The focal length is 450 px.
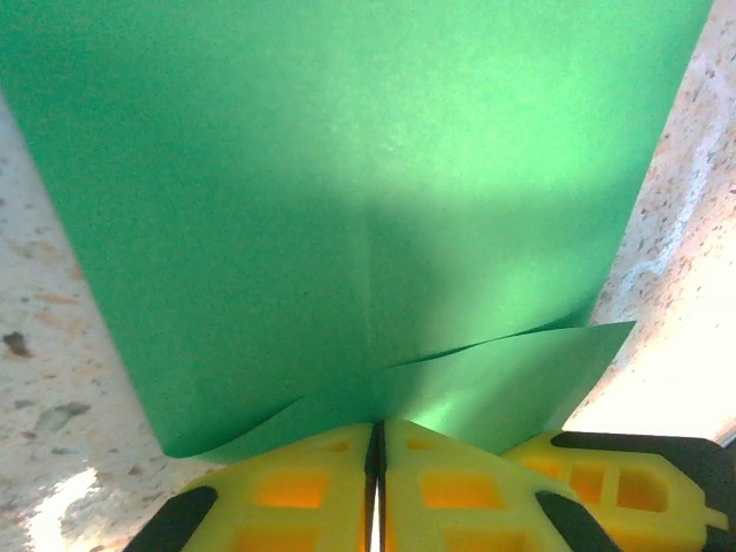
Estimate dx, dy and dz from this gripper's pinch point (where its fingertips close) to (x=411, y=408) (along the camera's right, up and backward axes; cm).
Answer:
(0.8, 0.6, -0.1)

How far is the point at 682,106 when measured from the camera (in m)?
0.095

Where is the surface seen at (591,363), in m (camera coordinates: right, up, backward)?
(0.064, -0.025, -0.127)

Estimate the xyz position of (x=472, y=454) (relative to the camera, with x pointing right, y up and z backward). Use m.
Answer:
(0.017, -0.029, -0.072)

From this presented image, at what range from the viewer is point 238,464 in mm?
69

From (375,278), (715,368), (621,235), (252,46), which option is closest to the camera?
(252,46)

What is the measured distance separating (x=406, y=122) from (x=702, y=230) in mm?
117

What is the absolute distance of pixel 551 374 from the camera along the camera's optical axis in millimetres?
117

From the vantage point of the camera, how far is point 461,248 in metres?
0.078

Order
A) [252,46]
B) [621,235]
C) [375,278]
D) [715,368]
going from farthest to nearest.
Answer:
[715,368] > [621,235] > [375,278] > [252,46]

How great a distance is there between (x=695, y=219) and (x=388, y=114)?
111mm

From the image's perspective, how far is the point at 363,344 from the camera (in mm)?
77

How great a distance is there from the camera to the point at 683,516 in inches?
3.59

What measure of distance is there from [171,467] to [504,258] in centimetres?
6.8

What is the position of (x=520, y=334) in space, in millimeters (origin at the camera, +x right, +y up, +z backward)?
(35, -13, -101)

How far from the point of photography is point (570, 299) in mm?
106

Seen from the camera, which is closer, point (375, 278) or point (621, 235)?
point (375, 278)

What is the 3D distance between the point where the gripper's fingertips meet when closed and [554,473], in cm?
5.4

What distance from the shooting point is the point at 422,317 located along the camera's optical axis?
0.082 metres

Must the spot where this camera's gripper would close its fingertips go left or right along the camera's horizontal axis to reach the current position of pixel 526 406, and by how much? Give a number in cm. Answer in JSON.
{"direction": "right", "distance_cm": 4.1}

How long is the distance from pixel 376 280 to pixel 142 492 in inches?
1.94

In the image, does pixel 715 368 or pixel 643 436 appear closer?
pixel 643 436

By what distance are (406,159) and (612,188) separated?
2.15 inches

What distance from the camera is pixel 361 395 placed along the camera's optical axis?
0.275 feet

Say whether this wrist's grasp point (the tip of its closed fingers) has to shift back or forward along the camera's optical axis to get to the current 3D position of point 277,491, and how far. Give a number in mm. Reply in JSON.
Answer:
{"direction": "back", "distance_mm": 25}

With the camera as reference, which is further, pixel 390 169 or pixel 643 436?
pixel 643 436
